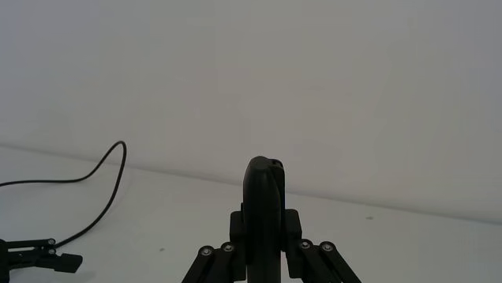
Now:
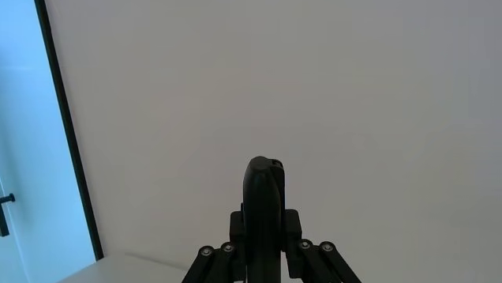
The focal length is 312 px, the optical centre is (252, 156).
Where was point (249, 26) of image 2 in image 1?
out of view
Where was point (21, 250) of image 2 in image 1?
out of view
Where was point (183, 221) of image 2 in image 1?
[51, 98]
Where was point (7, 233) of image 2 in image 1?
out of view
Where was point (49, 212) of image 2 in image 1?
out of view
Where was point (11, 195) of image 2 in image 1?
out of view
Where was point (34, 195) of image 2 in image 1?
out of view
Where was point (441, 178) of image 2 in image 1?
[317, 49]
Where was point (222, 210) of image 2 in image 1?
[97, 84]
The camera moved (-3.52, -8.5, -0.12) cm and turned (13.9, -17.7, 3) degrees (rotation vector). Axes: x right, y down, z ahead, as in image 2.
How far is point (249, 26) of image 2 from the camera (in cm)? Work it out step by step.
Same point in image 1: out of view, so can't triangulate
Estimated depth ~ 50.1 cm
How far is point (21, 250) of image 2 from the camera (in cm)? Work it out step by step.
Same point in image 1: out of view, so can't triangulate
Estimated depth ~ 128.2 cm
